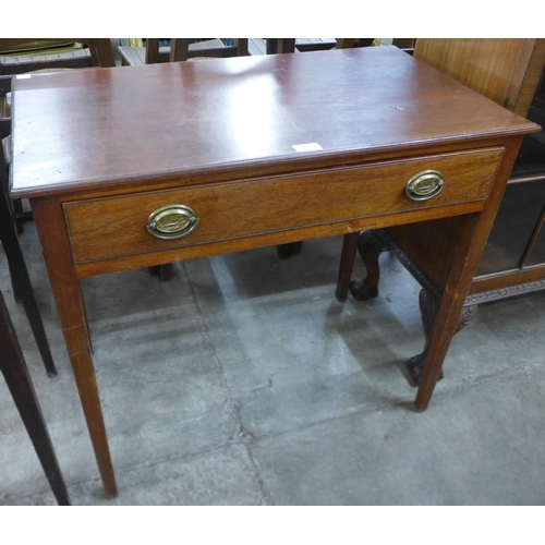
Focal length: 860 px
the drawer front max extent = 2.2 feet
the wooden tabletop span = 2.8 feet
